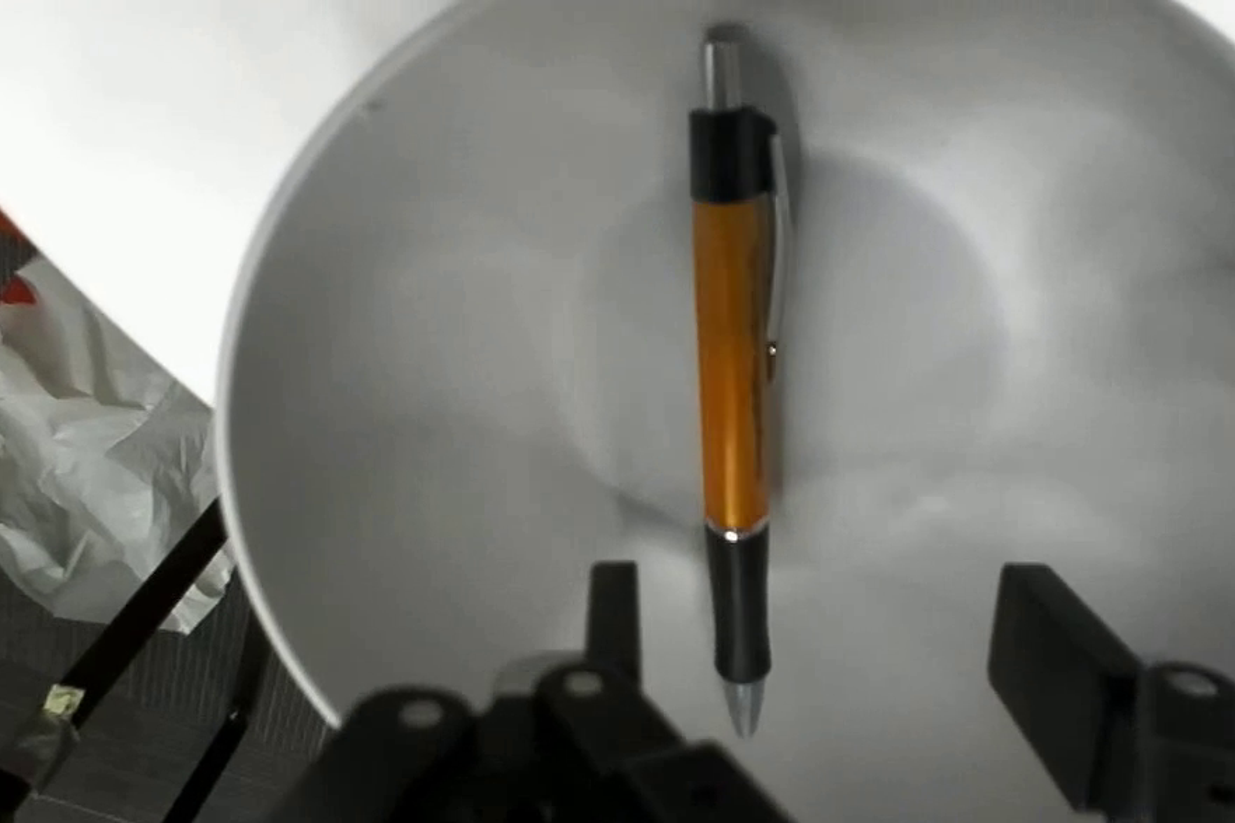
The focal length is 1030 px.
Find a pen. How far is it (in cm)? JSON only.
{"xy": [731, 366], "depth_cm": 18.8}
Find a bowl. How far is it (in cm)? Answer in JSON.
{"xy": [423, 352], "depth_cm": 18.2}
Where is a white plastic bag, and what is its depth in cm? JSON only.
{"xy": [88, 462], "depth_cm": 84.7}
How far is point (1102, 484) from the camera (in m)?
0.20
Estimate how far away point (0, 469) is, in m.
0.83
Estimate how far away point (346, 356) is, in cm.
16.4
